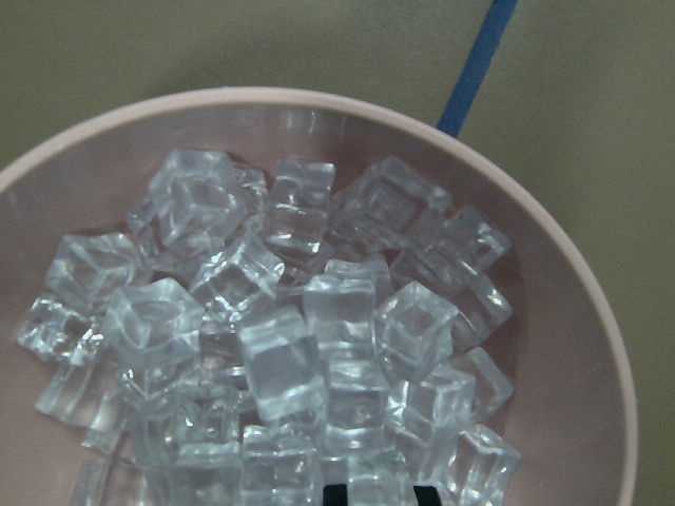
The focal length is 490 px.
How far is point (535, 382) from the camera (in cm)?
16.8
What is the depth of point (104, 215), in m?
0.160
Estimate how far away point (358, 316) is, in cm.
15.8
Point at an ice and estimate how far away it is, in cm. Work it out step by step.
Position in the image: (90, 266)
Edges: (71, 235), (110, 295)
Span in the image = sqrt((110 - 71)**2 + (295 - 235)**2) = 72 px
True span ~ 2.3 cm
Depth = focal length * true span / span in the image = 490 * 2.3 / 72 = 15.7 cm
